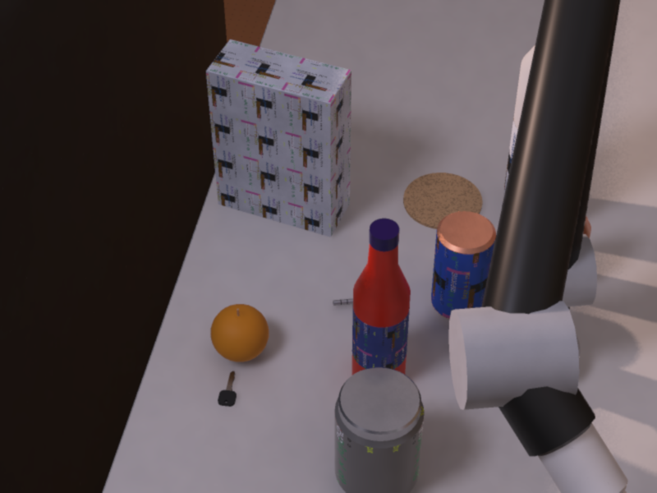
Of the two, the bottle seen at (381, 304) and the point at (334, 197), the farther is the point at (334, 197).
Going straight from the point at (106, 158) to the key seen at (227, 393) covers 0.72 metres.
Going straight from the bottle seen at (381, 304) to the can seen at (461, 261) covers 0.14 metres.
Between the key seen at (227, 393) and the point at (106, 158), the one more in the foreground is the key seen at (227, 393).
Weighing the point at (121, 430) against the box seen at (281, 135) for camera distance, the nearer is the box seen at (281, 135).
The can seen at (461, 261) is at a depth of 1.39 metres.
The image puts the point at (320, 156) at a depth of 1.47 metres.
